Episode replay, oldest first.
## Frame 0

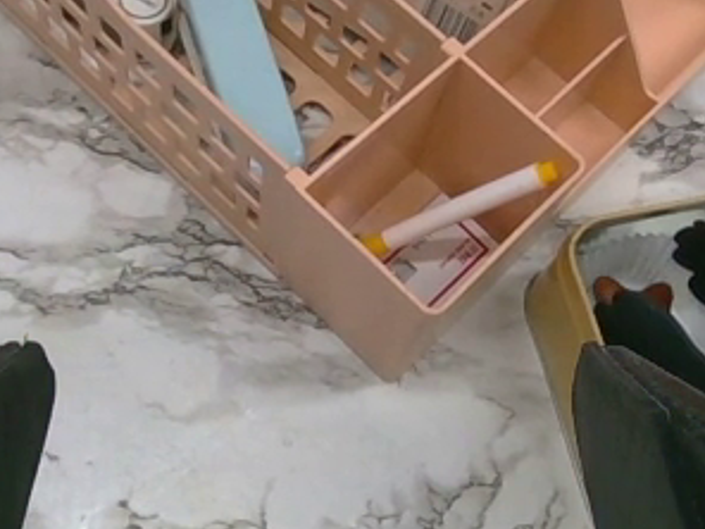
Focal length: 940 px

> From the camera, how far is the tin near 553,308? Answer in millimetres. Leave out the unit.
370
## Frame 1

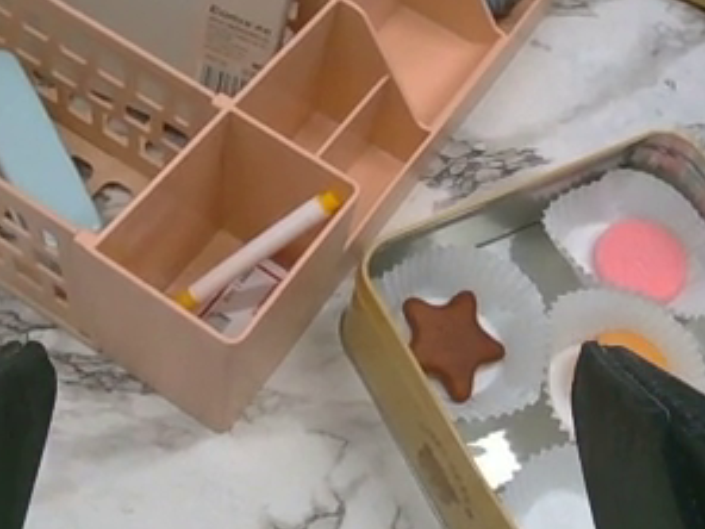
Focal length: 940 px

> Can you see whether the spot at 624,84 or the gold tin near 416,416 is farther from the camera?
spot at 624,84
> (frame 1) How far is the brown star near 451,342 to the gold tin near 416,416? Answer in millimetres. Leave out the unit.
52
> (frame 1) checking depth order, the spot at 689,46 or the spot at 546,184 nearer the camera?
spot at 546,184
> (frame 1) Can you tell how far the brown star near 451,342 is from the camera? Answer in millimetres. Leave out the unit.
410
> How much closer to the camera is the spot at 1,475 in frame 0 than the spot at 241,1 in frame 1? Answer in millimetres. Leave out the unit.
264
